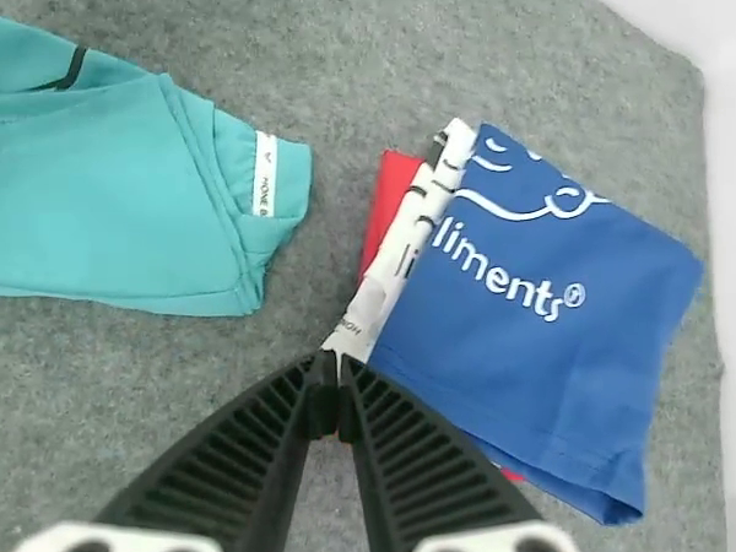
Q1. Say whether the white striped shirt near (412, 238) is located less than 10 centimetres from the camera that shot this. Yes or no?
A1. no

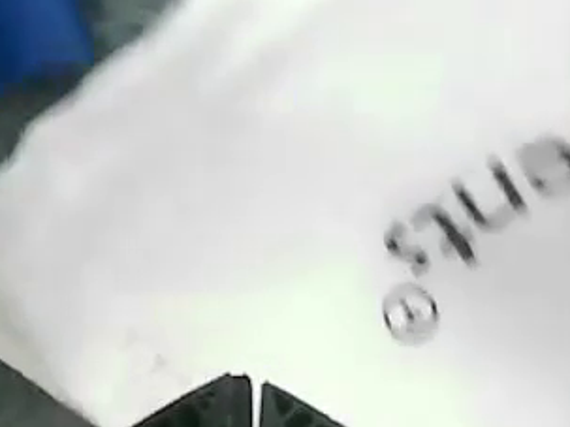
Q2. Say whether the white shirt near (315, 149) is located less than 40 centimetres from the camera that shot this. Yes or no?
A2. yes

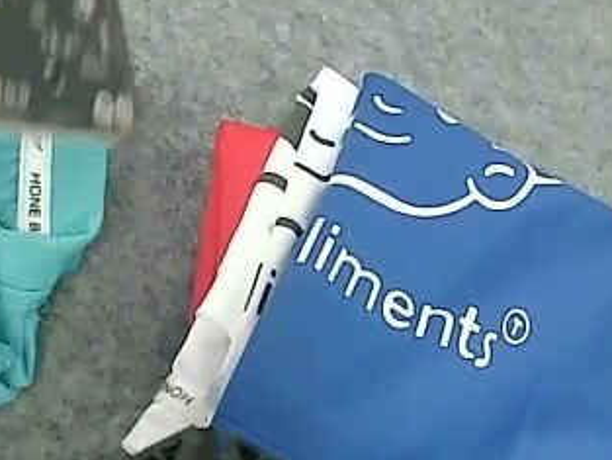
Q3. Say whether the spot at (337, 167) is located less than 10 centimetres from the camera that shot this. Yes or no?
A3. no

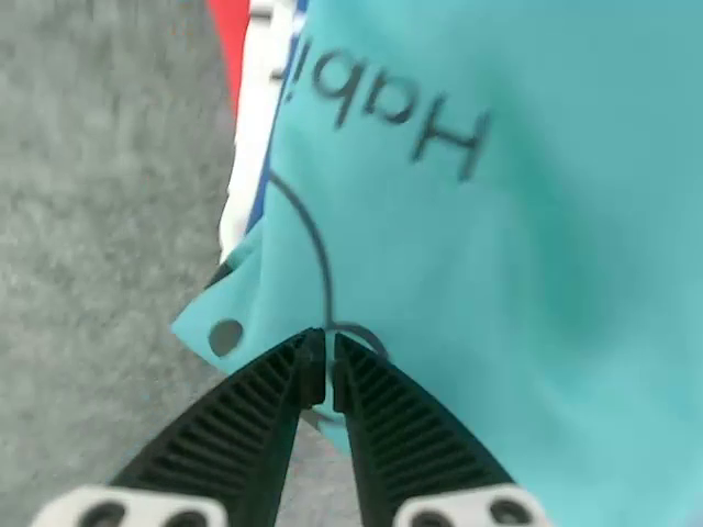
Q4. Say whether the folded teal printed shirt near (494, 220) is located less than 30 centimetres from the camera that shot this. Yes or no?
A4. yes

